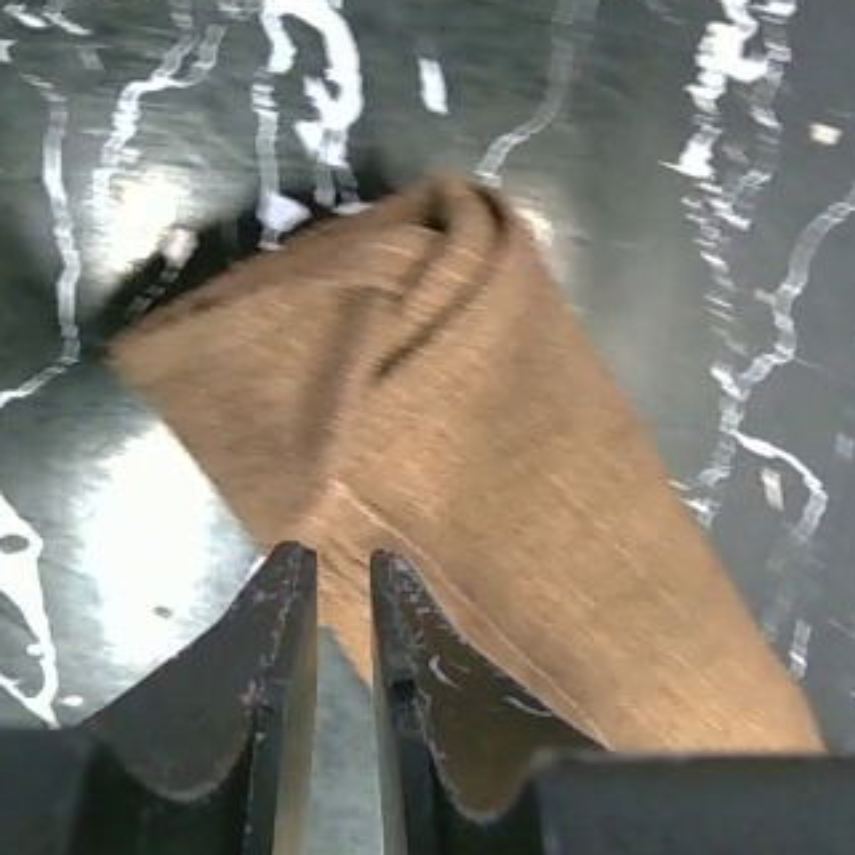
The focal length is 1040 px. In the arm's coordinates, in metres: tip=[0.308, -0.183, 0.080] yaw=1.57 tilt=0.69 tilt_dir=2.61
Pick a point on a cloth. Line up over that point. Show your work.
Cloth: at (392, 384)
Going straight down, the gripper lands at: (253, 479)
Error right in the image ≈ 0.025 m
Error up in the image ≈ 0.017 m
Image right, in the arm's axes = (cos(yaw), sin(yaw)) = (cos(1.57), sin(1.57)) = (0.001, 1.000)
Image up, in the arm's axes = (-sin(yaw), cos(yaw)) = (-1.000, 0.001)
Move = error right · image right + error up · image up = 0.025 · (0.001, 1.000) + 0.017 · (-1.000, 0.001) = (-0.017, 0.025) m
Target = tip + move = (0.308, -0.183) + (-0.017, 0.025) = (0.291, -0.158) m
Distance to move = √((-0.017)² + 0.025²) = 0.030 m
Lined up before moving (within 0.02 m)? 0.030 ≥ 0.02, so no
